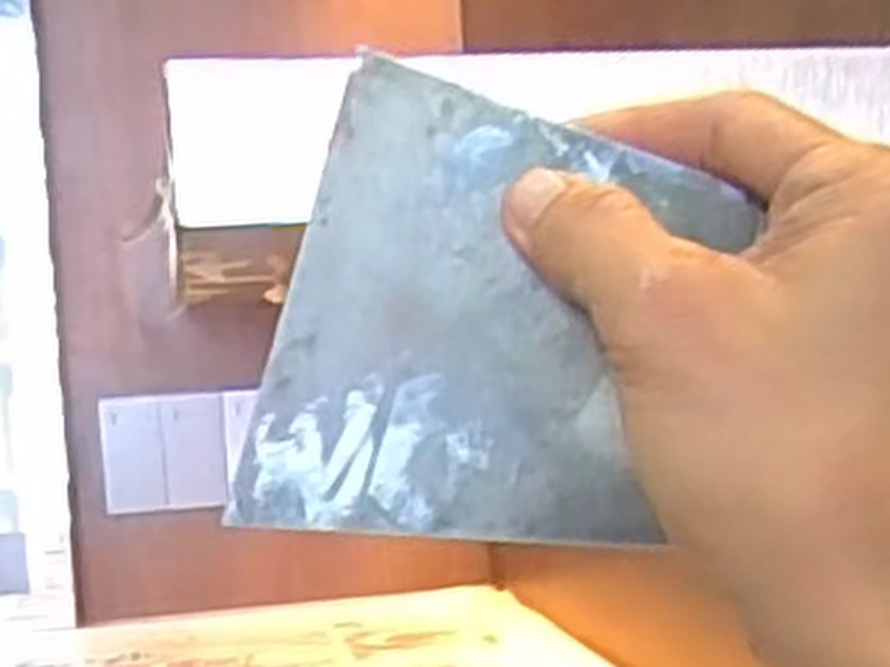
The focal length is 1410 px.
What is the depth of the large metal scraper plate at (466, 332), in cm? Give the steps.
Opposite edges: (389, 55), (250, 528)
True size ≈ 10.5 cm
Apparent size = sqrt((389 - 250)^2 + (528 - 55)^2) = 493 px
Distance = focal length * true size / apparent size = 1410 * 10.5 / 493 = 30.0 cm
